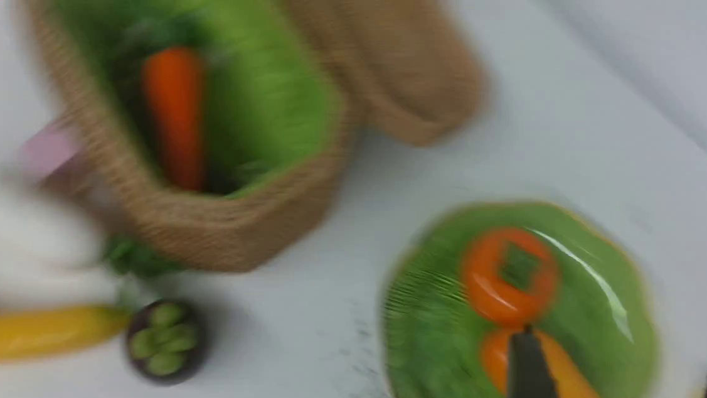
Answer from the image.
Input: Width of the persimmon at (510, 268) please. Say it as you would aloud.
Output: Eight centimetres
Input: What's farther from the viewpoint: the green plate at (596, 321) or the wicker basket at (217, 233)?
Output: The green plate
